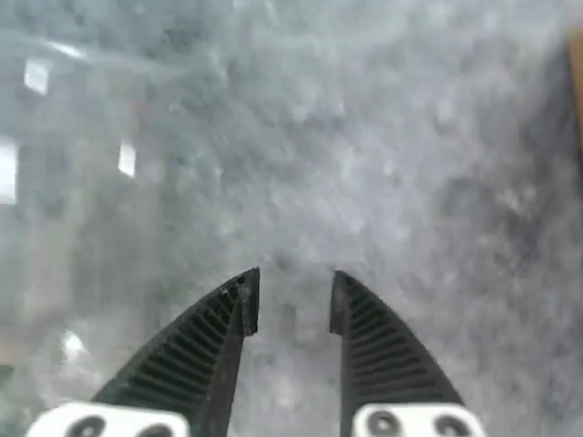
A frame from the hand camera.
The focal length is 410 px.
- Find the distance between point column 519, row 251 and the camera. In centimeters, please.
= 13.7
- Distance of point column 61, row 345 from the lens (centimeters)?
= 14.4
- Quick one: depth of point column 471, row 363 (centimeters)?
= 14.8
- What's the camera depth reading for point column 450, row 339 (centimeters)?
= 14.6
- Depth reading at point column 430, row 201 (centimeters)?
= 13.2
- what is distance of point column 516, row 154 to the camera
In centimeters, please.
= 12.8
